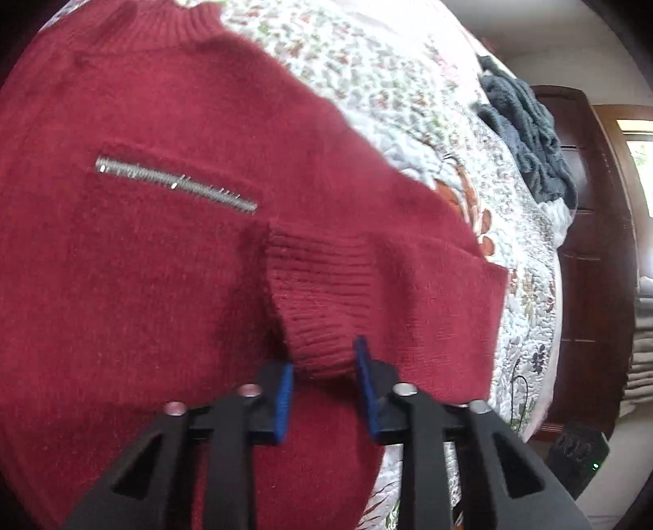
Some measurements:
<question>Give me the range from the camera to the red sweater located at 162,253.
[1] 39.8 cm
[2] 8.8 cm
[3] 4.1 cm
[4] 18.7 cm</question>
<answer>[2] 8.8 cm</answer>
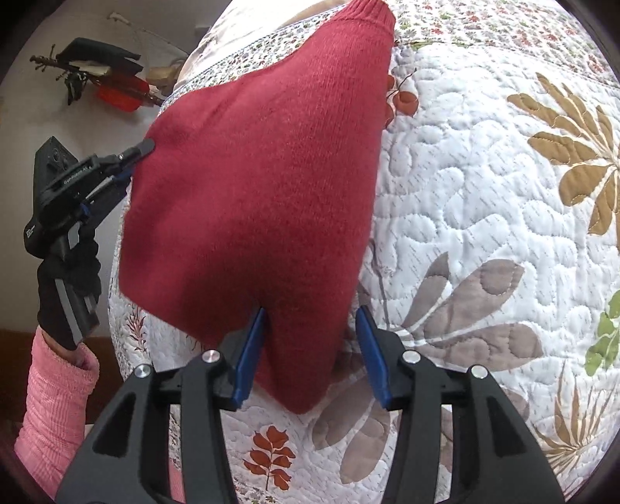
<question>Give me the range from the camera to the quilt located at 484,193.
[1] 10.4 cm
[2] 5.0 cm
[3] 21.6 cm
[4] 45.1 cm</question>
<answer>[1] 10.4 cm</answer>
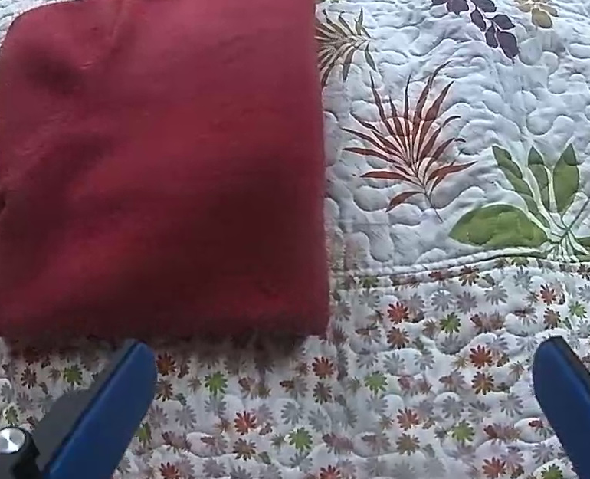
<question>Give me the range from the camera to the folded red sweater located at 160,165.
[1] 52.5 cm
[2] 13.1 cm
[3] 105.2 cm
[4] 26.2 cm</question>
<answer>[4] 26.2 cm</answer>
